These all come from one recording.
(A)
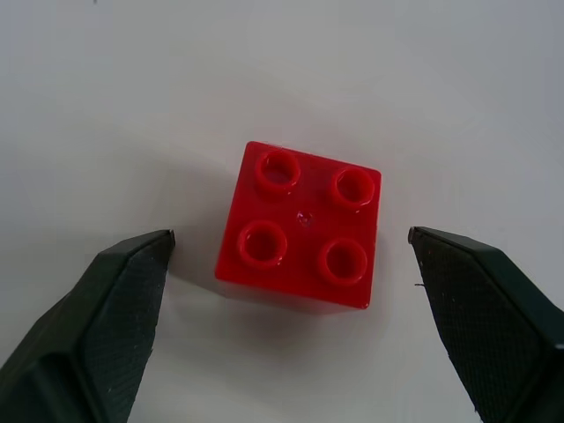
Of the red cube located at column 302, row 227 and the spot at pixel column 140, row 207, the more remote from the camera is the spot at pixel column 140, row 207.
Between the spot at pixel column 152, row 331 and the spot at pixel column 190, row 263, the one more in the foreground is the spot at pixel column 152, row 331.
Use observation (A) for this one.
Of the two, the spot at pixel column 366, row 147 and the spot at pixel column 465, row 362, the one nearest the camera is the spot at pixel column 465, row 362.
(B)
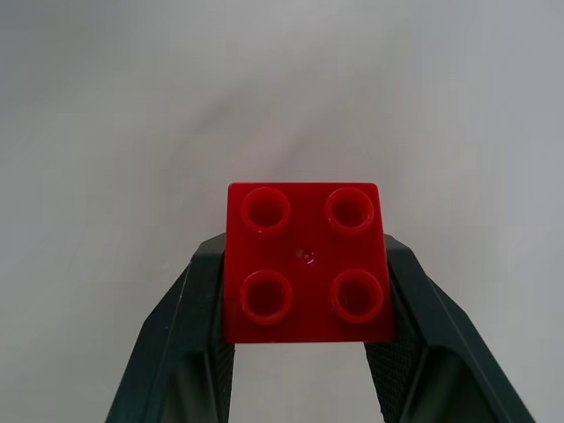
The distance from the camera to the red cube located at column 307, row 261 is 2.7 inches.
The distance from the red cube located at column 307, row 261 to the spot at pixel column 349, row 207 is 0.6 inches.
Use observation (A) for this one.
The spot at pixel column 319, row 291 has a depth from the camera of 3.2 inches.
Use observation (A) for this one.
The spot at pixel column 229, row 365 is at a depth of 3.7 inches.
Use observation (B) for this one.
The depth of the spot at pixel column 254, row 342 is 2.6 inches.
